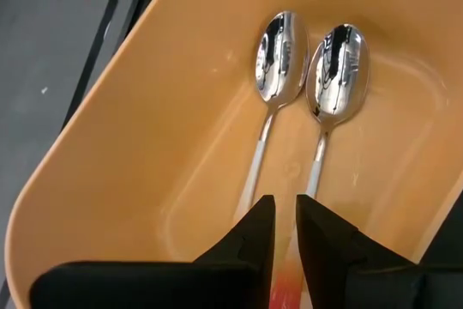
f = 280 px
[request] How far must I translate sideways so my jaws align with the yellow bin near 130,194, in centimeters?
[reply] 8.0 centimeters left
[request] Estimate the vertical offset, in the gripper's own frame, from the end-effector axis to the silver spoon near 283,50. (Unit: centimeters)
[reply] 5.9 centimeters up
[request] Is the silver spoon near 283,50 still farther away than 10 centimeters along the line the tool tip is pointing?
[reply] no
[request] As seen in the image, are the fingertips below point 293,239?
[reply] no
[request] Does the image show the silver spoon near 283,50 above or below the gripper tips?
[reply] above
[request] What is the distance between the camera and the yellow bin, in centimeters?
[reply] 15.1 centimeters
